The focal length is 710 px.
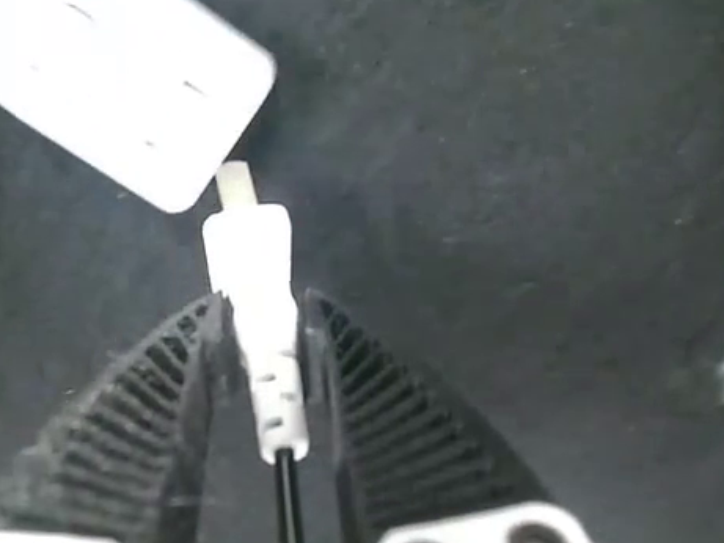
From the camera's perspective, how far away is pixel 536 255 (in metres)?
0.149

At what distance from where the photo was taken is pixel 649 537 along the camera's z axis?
182 mm

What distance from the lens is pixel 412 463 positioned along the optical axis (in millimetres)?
92

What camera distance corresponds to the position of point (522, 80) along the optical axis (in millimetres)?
135

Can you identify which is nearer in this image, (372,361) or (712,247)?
(372,361)

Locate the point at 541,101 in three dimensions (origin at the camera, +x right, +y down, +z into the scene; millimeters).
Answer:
(34, -32, 137)

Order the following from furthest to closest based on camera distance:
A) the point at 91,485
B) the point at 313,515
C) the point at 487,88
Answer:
the point at 313,515, the point at 487,88, the point at 91,485

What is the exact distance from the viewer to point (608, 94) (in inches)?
5.41

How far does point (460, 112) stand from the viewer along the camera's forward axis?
0.446 ft

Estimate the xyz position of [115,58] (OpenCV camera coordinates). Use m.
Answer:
(-0.039, -0.034, 0.109)

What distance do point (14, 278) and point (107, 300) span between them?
19mm

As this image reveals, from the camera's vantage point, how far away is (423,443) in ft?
0.313

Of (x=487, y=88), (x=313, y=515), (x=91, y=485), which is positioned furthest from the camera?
(x=313, y=515)

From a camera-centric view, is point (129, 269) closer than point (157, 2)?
No

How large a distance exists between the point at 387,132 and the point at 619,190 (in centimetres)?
4.8

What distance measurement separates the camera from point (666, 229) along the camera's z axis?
0.150 m

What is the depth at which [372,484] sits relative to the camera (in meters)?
0.089

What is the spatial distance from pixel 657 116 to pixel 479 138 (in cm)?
3.4

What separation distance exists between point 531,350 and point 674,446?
0.142 ft

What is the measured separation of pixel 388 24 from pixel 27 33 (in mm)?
62

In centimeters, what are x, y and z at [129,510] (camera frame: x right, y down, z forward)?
(-2.7, 2.8, 8.4)

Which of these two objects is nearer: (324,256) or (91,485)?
(91,485)

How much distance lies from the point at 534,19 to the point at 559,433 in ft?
0.299
